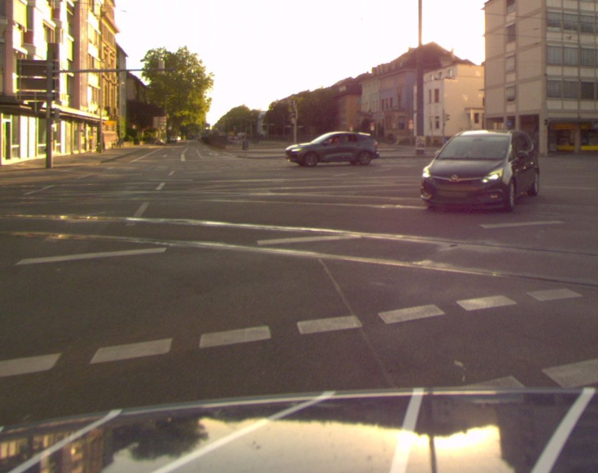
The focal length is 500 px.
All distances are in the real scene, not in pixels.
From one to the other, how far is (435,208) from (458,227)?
4.26 ft

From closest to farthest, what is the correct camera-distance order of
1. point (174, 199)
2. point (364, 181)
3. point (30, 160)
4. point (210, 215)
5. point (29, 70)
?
point (210, 215), point (174, 199), point (364, 181), point (29, 70), point (30, 160)

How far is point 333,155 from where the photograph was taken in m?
24.3

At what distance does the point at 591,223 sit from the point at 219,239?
6326 mm

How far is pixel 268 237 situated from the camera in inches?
336

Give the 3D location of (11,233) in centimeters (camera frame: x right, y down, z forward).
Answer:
(-449, -18, 979)

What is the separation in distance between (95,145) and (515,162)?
51256 mm

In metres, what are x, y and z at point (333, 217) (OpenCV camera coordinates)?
(0.75, -0.37, 9.98)

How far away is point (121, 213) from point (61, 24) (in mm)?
35739

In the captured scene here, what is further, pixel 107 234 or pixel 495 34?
pixel 495 34

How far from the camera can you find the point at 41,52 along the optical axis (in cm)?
3587

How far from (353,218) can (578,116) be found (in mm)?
40257

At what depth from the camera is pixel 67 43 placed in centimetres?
4260

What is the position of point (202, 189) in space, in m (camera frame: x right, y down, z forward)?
(-2.65, -1.48, 16.03)

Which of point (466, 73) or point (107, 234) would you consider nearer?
point (107, 234)

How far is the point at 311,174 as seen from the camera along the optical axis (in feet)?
66.4

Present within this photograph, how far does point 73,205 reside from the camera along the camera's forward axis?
43.5 feet

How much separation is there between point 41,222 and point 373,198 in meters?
6.77

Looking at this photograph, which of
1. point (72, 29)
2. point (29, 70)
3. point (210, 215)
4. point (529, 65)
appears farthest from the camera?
point (72, 29)

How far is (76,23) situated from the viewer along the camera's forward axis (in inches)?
1818

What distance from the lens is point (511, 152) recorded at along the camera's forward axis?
10.1 m

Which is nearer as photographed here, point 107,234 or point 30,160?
point 107,234

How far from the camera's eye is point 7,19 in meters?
29.8
